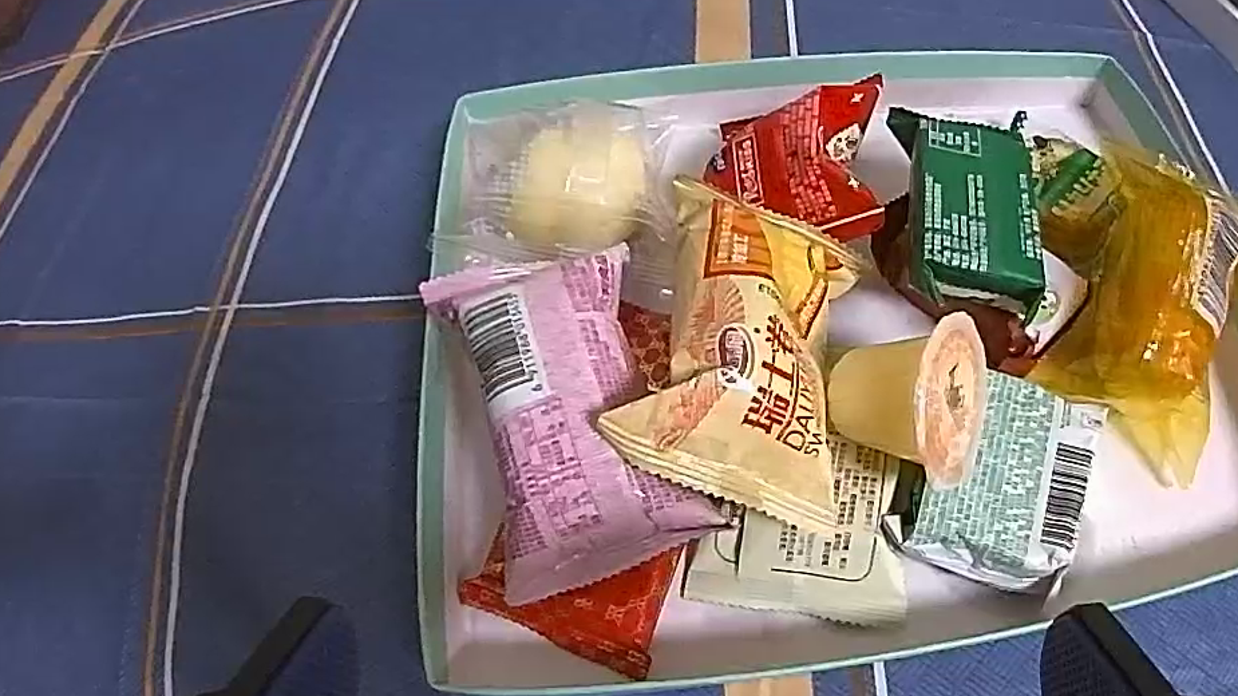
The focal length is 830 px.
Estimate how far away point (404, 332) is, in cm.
29.3
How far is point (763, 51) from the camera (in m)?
0.367
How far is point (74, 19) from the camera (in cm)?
45.0
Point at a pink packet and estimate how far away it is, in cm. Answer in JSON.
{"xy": [541, 329], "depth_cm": 22.8}
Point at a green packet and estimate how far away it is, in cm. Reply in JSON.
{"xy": [1001, 529], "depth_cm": 22.0}
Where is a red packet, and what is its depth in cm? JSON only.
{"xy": [786, 159], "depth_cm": 26.9}
